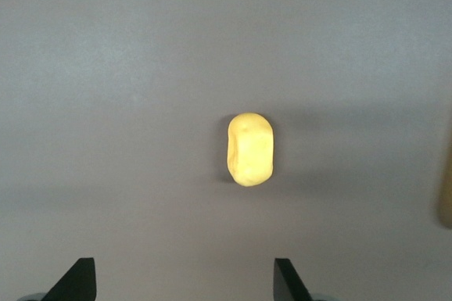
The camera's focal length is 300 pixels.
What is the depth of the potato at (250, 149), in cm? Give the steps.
True size ≈ 9.2 cm
Endpoints: (250, 112), (250, 186)
Size in the image = 186 − 112 = 74 px
Depth = focal length × true size / size in the image = 300 × 9.2 / 74 = 37.3 cm
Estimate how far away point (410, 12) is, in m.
0.37
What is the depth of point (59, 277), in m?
0.48
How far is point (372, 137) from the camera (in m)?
0.41
